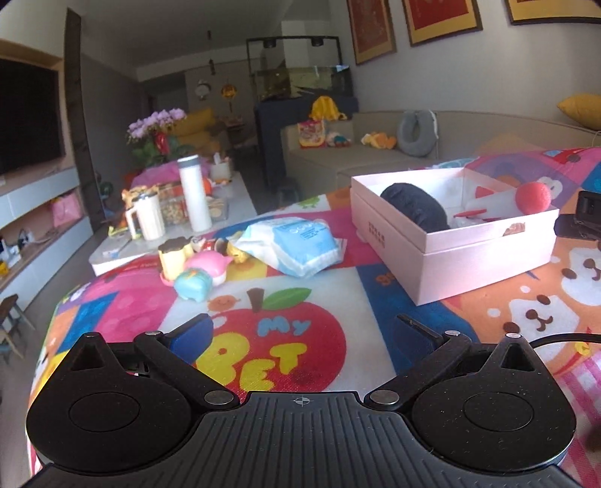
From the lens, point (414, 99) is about 5.6ft away.
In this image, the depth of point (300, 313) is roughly 0.8ft.
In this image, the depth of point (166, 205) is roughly 2.8ft.
